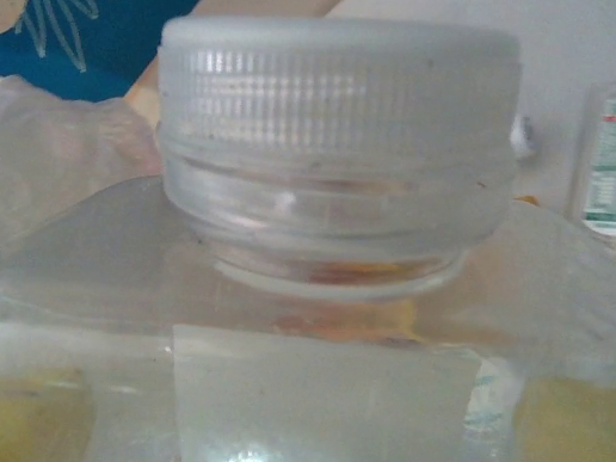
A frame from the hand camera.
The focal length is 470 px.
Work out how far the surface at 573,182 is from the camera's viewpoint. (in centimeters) 27.4 centimeters
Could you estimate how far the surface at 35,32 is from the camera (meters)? 0.505 meters
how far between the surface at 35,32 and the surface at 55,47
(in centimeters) 2.6 centimeters
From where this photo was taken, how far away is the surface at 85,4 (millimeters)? 488 millimeters
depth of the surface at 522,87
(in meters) 0.364 meters
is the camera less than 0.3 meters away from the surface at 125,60 no
